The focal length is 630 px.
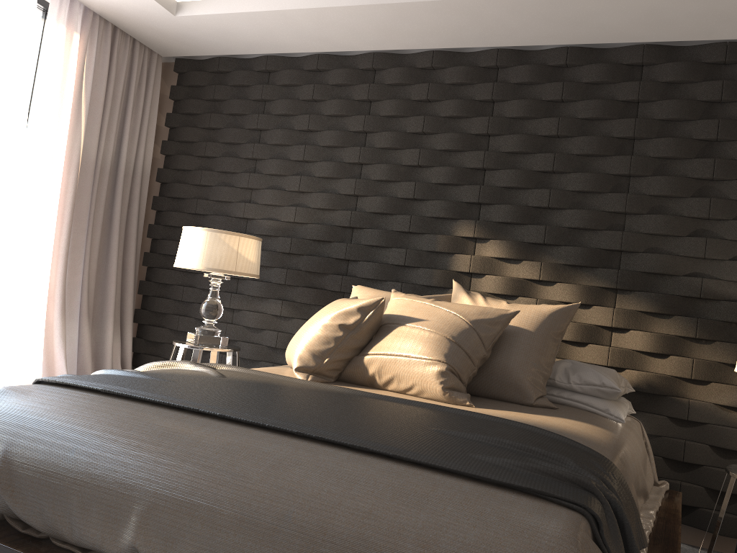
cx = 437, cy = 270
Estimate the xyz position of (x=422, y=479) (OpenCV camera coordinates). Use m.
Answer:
(-0.04, 0.48, 1.45)

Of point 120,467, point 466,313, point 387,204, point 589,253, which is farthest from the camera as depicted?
point 387,204

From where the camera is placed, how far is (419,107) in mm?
3797

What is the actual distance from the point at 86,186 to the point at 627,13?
3308 mm

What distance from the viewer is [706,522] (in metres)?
2.99

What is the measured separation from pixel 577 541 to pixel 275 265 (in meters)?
3.11

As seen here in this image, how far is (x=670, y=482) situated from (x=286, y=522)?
7.53 feet

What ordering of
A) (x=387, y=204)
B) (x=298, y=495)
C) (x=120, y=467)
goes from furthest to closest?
(x=387, y=204), (x=120, y=467), (x=298, y=495)

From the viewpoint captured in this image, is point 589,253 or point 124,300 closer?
point 589,253

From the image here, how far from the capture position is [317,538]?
1.32m

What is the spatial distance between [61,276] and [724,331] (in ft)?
12.1

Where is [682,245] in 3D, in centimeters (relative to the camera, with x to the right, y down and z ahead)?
(122, -13, 317)

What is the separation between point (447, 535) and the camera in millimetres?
1280

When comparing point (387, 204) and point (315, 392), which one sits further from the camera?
point (387, 204)

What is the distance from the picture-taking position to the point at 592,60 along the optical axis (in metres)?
3.44

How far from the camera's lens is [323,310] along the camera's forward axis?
8.92 ft

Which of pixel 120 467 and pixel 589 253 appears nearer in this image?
pixel 120 467

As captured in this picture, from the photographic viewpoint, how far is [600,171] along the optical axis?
3.37 metres

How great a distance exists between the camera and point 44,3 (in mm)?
3817

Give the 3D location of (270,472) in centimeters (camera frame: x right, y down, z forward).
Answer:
(-39, 47, 146)

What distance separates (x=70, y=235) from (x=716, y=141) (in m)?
3.68

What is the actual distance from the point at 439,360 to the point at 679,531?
1110 mm

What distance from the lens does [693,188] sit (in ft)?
10.4
